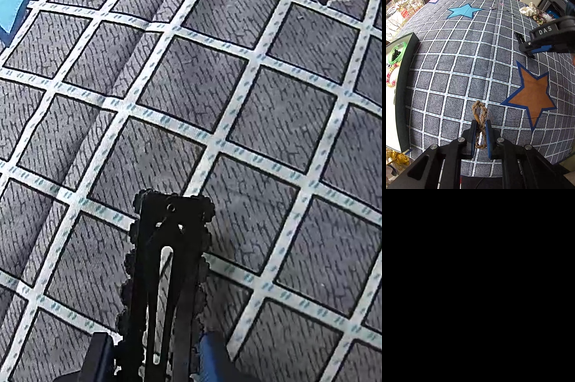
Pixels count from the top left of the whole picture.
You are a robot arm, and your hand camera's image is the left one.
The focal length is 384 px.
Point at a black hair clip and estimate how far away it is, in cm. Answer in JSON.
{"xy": [161, 322], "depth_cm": 12.5}
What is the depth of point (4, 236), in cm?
15.7
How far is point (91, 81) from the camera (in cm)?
15.6
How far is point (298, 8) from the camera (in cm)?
14.1
